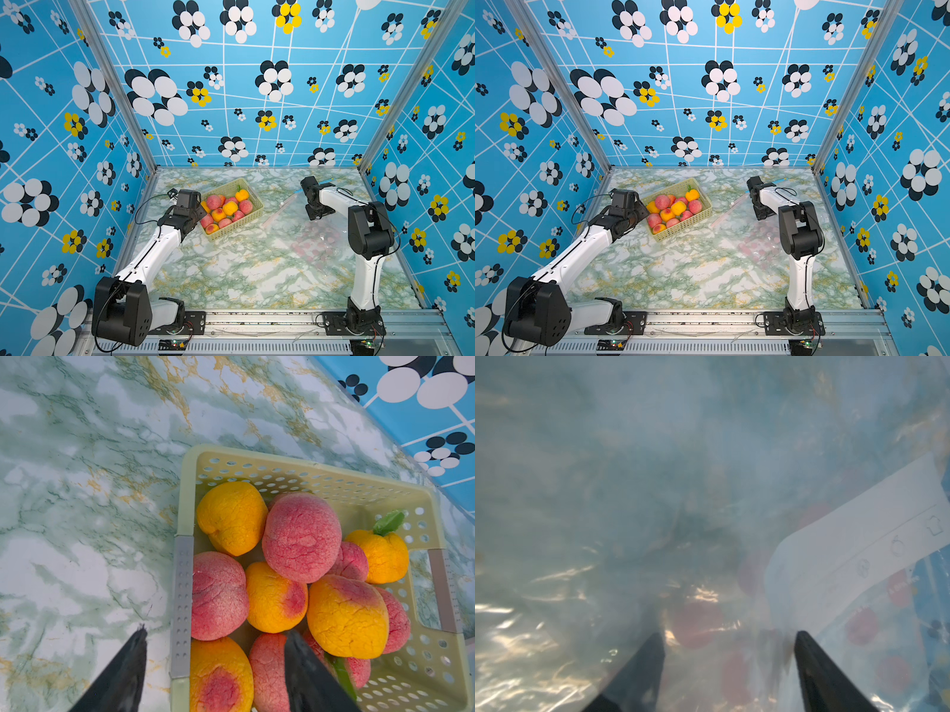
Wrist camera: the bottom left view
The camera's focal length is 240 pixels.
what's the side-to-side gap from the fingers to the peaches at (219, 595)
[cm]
0.7 cm right

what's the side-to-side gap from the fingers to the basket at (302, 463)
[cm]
8.3 cm right

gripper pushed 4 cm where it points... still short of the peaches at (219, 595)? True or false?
true

